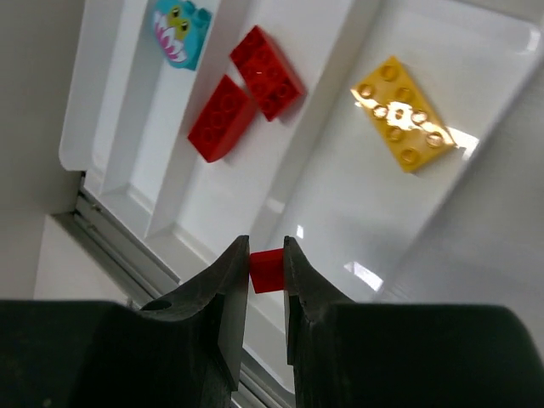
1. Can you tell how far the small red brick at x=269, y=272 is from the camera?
14.0 cm
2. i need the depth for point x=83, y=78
34.5 cm
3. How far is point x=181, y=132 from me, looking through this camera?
27.4 cm
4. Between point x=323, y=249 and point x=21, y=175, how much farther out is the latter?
15.7 cm
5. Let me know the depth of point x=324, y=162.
24.3 cm
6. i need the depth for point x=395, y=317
3.3 cm
